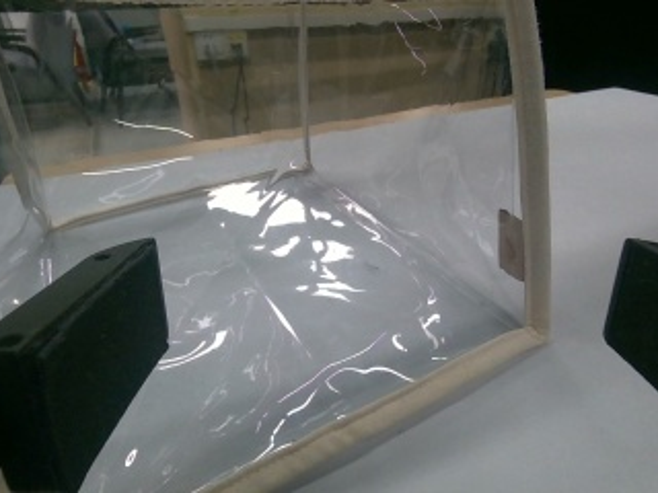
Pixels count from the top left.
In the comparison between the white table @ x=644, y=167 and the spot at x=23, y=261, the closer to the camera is the spot at x=23, y=261.
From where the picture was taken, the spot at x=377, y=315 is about 22.9 cm away.
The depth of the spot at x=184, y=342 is 21.5 cm.
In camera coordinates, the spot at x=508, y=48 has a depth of 16.7 cm.
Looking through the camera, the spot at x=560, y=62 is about 97.1 cm away.
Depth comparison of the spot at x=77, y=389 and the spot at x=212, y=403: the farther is the spot at x=212, y=403.
